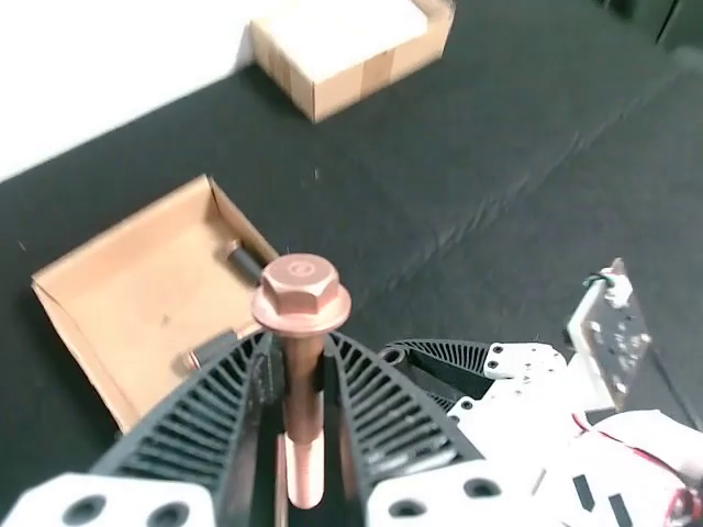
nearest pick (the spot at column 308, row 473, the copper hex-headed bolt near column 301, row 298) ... copper hex-headed bolt near column 301, row 298
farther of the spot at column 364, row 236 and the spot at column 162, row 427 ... spot at column 364, row 236
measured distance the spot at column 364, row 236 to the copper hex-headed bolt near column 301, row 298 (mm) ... 329
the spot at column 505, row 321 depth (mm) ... 405
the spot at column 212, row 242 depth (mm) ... 411
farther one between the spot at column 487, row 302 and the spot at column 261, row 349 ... spot at column 487, row 302
